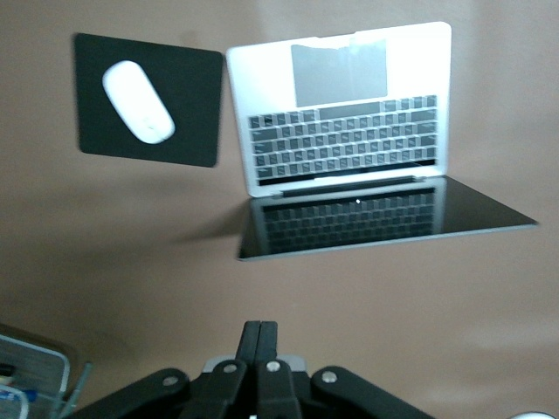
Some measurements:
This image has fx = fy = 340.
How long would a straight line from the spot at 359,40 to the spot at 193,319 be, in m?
0.512 m

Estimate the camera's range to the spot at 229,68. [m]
0.467 m

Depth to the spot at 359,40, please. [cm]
45.9 cm

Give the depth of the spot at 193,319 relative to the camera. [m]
0.589 m

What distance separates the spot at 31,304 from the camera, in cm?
57.2 cm

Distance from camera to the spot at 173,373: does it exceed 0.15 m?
no

